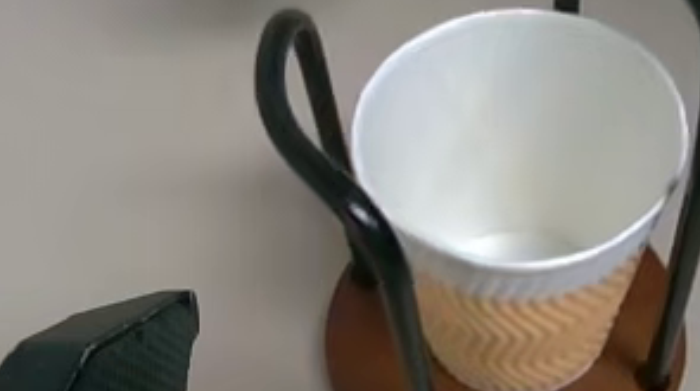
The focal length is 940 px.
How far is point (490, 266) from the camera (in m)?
0.190
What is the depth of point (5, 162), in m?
0.342
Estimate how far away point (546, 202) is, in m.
0.267
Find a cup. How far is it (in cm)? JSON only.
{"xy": [520, 133], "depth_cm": 24.9}
